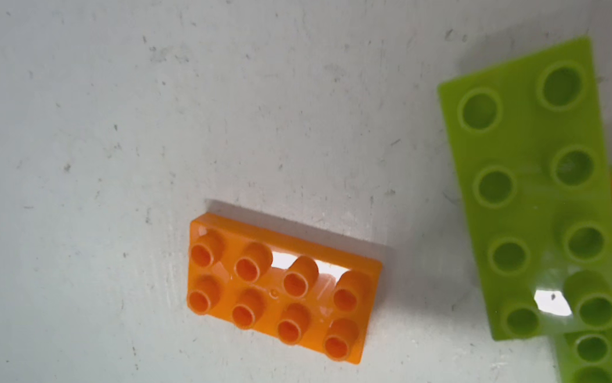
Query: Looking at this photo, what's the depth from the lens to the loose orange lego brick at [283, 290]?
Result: 11.9 cm
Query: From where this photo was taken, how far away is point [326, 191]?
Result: 12.0 cm
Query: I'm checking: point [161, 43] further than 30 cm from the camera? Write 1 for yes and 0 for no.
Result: 0
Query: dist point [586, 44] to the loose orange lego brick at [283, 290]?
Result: 9.4 cm
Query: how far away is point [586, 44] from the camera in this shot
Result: 8.2 cm
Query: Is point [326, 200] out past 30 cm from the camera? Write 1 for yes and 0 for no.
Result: 0
